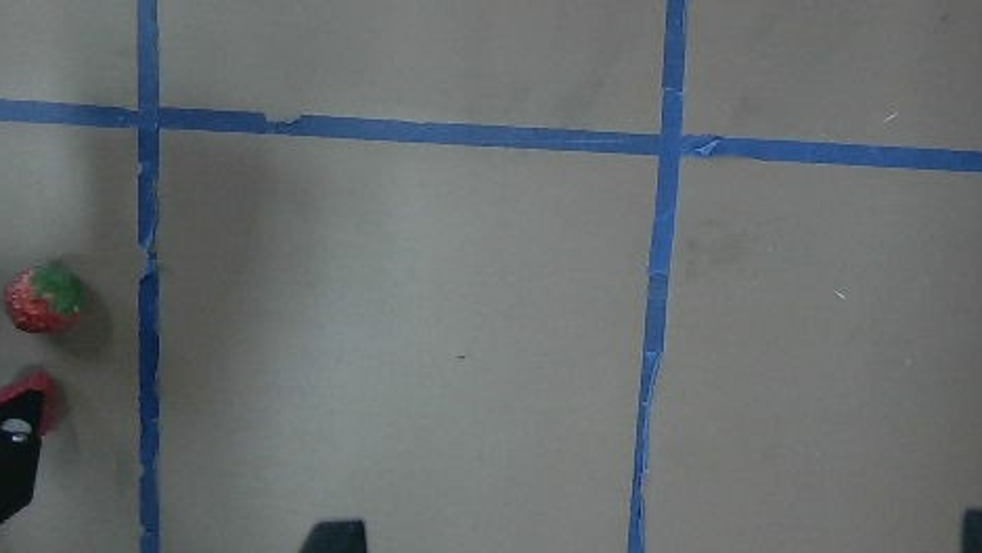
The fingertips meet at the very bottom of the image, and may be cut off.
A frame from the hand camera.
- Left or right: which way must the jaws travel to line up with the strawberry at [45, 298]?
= left
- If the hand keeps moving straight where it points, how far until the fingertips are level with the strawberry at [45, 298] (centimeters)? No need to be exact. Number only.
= 27
